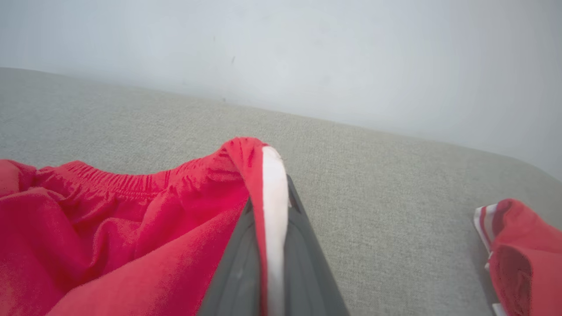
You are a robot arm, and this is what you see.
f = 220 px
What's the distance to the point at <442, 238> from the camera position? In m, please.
0.160m.

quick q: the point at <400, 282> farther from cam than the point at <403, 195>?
No.

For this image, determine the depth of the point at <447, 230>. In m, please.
0.166m.

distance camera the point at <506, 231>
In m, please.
0.144m.

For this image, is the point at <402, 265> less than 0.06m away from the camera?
No.

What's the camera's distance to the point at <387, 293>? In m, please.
0.125m.

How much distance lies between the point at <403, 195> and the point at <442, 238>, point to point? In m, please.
0.041m.

